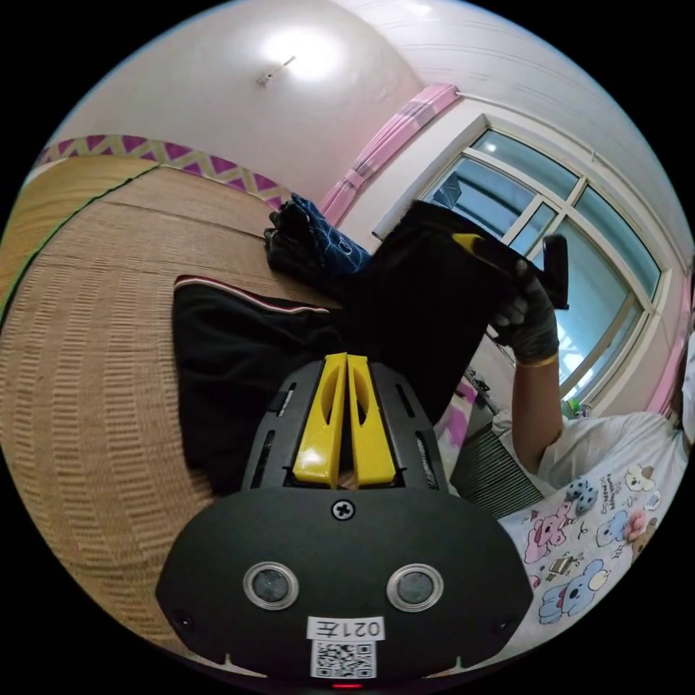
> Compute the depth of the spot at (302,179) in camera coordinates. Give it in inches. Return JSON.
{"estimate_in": 60.8}
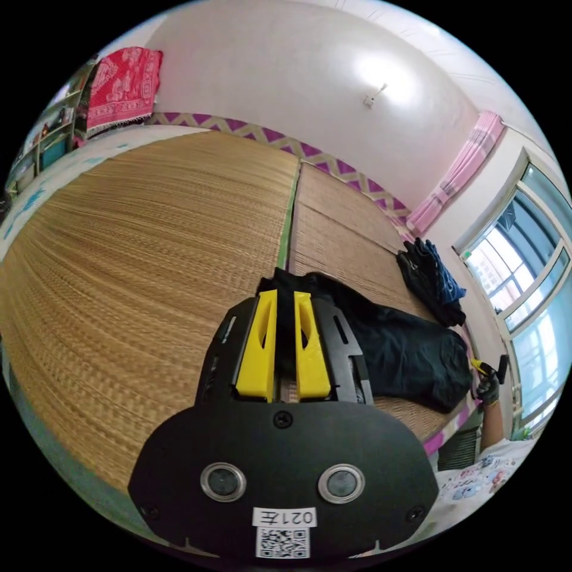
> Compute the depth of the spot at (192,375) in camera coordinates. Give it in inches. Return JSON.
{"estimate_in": 7.6}
